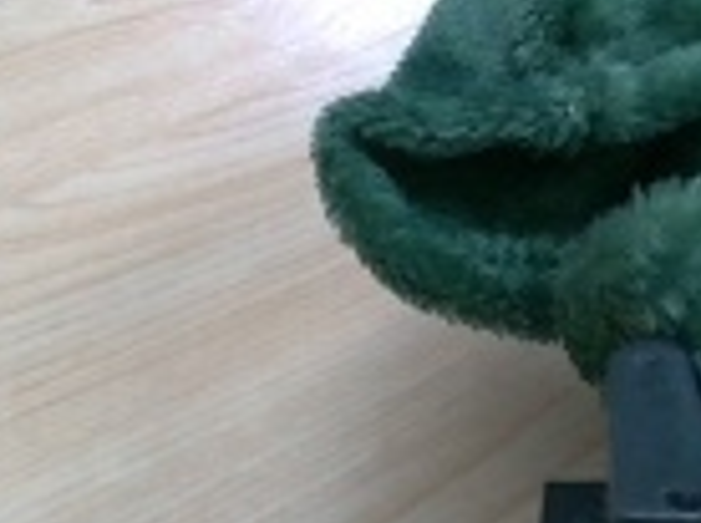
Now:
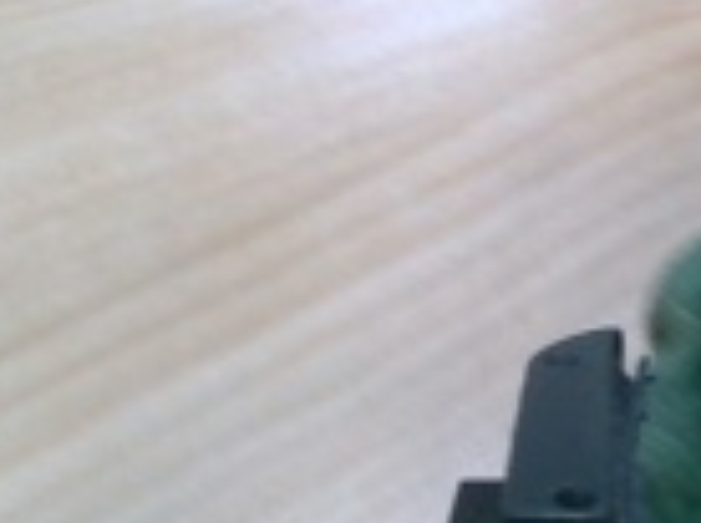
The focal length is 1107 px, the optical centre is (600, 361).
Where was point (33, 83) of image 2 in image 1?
[6, 406]
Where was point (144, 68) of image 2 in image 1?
[139, 376]
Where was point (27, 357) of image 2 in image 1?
out of view
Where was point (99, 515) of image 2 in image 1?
out of view
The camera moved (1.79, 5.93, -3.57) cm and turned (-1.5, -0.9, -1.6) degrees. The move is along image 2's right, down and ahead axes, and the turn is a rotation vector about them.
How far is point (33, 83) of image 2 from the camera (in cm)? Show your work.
Match in image 1: (6, 406)
Lens distortion: small
With the camera's turn undone = (6, 406) rotated by (1.5, 0.9, 1.6) degrees = (28, 361)
Disparity in y = 361 - 83 = 278 px
Pixels from centre = 361 - 361 = 0 px
Depth = (focal length · move down - pixels from centre · move ahead) / disparity = (1107 · 5.93 - 0 · (-3.57)) / 278 = (6564.51 - 0) / 278 = 6564.51 / 278 = 23.6 cm
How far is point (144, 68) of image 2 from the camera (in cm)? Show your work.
Match in image 1: (139, 376)
Lens distortion: small
With the camera's turn undone = (139, 376) rotated by (1.5, 0.9, 1.6) degrees = (159, 334)
Disparity in y = 334 - 68 = 266 px
Pixels from centre = 334 - 361 = -27 px
Depth = (focal length · move down - pixels from centre · move ahead) / disparity = (1107 · 5.93 - (-27) · (-3.57)) / 266 = (6564.51 - 96.39) / 266 = 6468.12 / 266 = 24.3 cm
